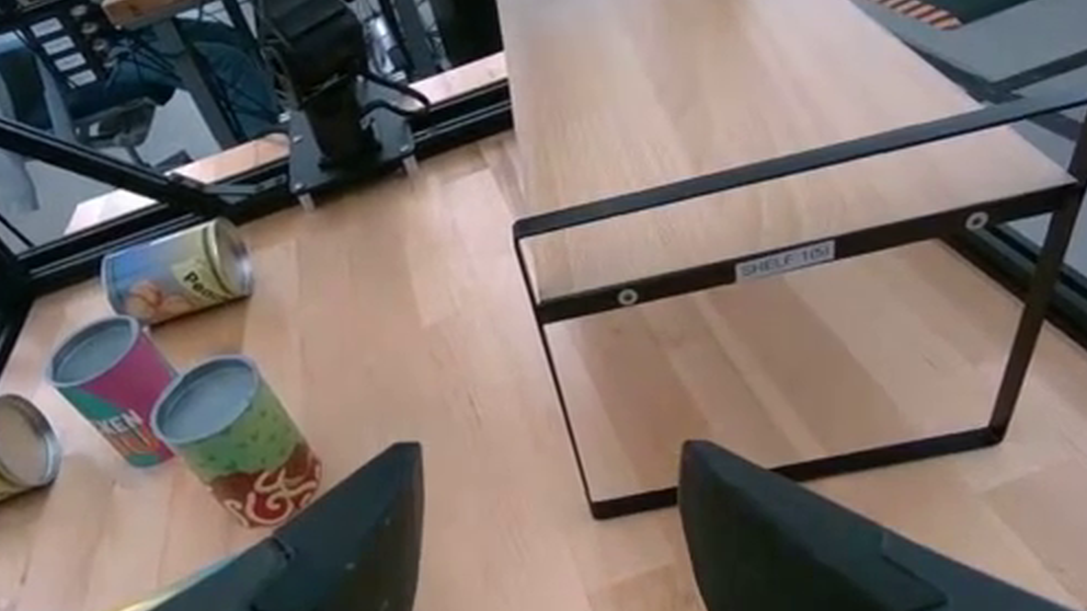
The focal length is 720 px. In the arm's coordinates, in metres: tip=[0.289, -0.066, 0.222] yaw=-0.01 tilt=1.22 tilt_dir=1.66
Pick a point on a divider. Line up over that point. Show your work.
Divider: at (739, 97)
Where the gripper would land: below the image
Offset right in the image ≈ 0.090 m
Offset up in the image ≈ 0.270 m
Image right, in the arm's axes = (cos(yaw), sin(yaw)) = (cos(-0.01), sin(-0.01)) = (1.000, -0.010)
Image up, in the arm's axes = (-sin(yaw), cos(yaw)) = (0.010, 1.000)
Move = offset right * image right + offset up * image up = 0.090 * (1.000, -0.010) + 0.270 * (0.010, 1.000) = (0.093, 0.269) m
Target = tip + move = (0.289, -0.066) + (0.093, 0.269) = (0.382, 0.203) m
Length of the move = sqrt(0.093^2 + 0.269^2) = 0.285 m
Lined up already (within 0.02 m)? 0.285 >= 0.02, so no
